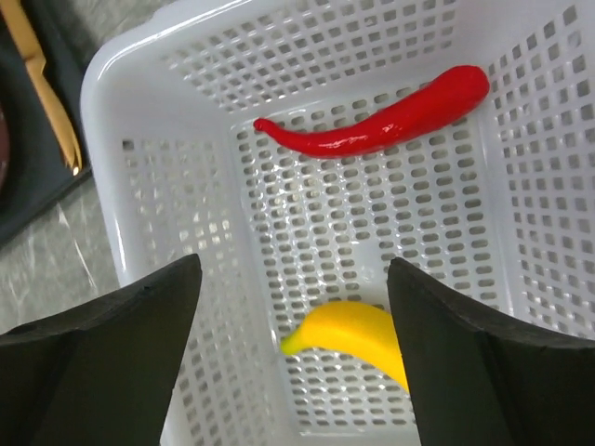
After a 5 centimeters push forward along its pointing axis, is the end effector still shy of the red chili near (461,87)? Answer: yes
